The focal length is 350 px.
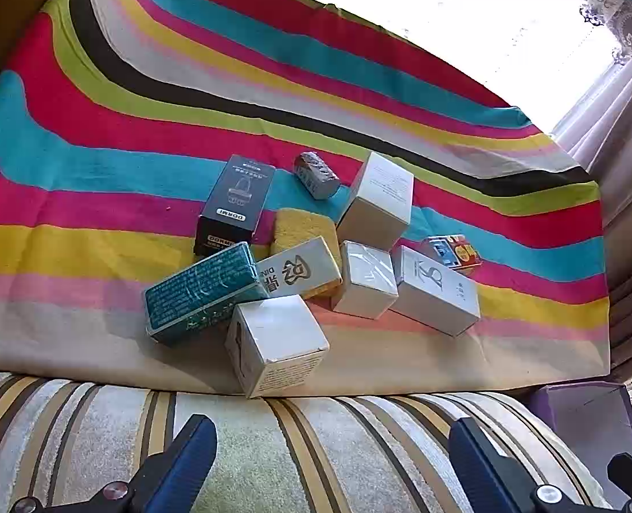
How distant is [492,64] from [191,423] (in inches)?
32.95

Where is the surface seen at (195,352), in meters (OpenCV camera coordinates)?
(-0.073, 0.055, 0.198)

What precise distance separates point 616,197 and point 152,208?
2.397 feet

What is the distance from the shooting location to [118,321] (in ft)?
0.63

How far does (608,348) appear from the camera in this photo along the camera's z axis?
1.377ft

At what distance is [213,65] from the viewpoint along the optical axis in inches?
17.89

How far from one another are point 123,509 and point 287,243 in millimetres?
201

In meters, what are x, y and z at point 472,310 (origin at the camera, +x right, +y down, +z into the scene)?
(0.130, 0.041, 0.272)

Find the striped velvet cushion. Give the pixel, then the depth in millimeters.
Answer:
[315, 501], 111 millimeters

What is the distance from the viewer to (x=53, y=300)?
180mm

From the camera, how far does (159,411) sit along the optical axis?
0.14 meters

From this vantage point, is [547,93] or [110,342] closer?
[110,342]

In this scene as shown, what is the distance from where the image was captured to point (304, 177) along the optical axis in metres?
0.34

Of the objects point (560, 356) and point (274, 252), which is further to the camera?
point (560, 356)

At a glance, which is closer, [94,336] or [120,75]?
[94,336]

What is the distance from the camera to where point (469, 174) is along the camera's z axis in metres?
0.58

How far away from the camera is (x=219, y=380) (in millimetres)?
192

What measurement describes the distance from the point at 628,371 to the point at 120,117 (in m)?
1.37
